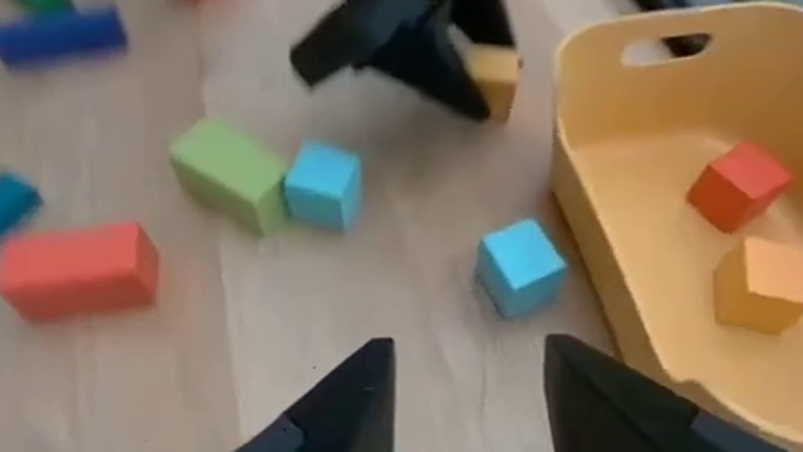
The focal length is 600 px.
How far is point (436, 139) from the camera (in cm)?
35.0
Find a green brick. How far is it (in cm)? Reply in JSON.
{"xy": [229, 170], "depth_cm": 29.5}
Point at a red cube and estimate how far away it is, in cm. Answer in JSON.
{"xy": [741, 185], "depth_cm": 29.2}
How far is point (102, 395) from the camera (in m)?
0.263
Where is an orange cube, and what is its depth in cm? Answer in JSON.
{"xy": [765, 283], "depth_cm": 26.2}
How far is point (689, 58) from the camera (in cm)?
30.3
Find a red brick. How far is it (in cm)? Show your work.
Position in the image: (78, 272)
Opposite edges: (72, 229), (82, 313)
Apparent size = sqrt((82 - 72)**2 + (313 - 229)**2) = 85 px
True size ~ 3.9 cm
Distance = focal length * true size / apparent size = 600 * 3.9 / 85 = 27.5 cm
